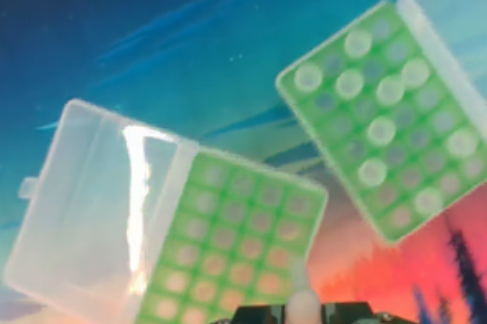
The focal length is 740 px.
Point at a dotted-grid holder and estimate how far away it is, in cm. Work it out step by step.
Pixel: (408, 157)
Edge pixels: (330, 39), (445, 207)
Size in pixels = sqrt((445 - 330)**2 + (207 - 39)**2) = 204 px
Real size ~ 12.4 cm
Depth = focal length * real size / size in pixels = 740 * 12.4 / 204 = 45.0 cm
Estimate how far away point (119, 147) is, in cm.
58.1
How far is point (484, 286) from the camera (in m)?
0.59
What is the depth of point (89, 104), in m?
0.58
